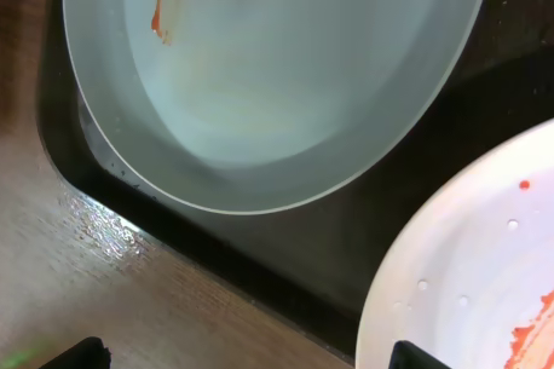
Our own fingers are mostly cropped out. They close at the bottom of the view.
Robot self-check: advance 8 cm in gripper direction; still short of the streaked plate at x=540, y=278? no
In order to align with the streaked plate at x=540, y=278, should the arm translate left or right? right
